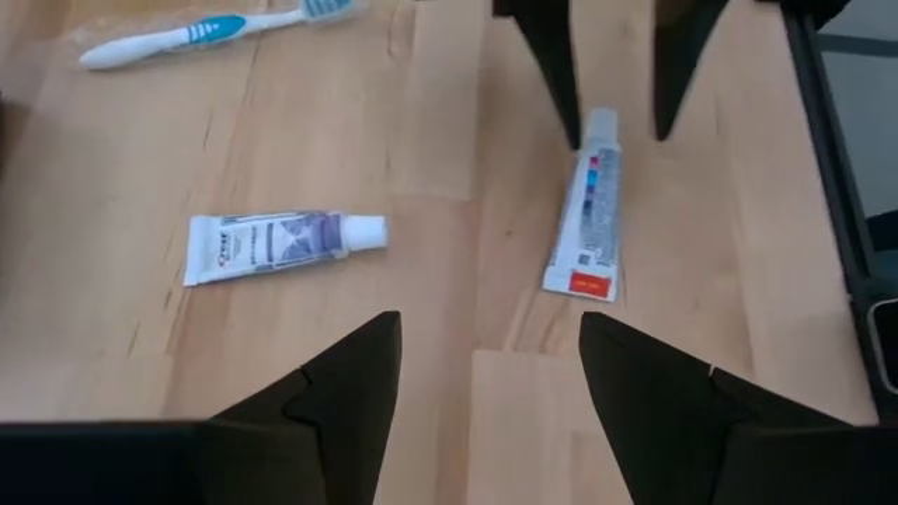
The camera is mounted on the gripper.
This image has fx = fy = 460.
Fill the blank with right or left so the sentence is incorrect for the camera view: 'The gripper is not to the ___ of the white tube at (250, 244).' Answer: Right.
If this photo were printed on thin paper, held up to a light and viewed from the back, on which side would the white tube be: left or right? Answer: Right.
